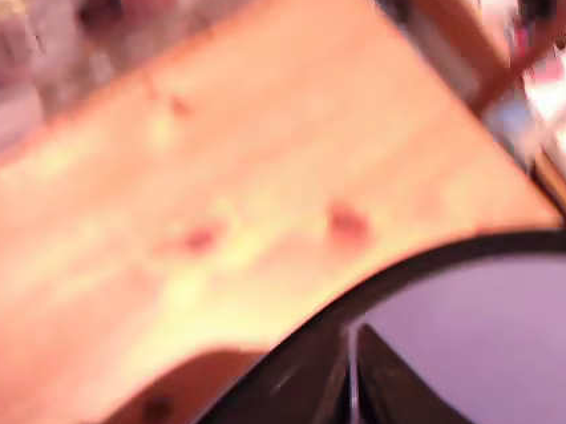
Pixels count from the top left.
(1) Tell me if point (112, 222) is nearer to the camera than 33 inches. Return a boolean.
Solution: true
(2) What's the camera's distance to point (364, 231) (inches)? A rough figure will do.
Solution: 16 inches
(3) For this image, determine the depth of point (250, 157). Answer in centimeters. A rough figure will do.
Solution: 42 centimeters
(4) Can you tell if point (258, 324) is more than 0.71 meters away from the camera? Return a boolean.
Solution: false
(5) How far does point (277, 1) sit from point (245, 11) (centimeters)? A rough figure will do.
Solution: 3 centimeters
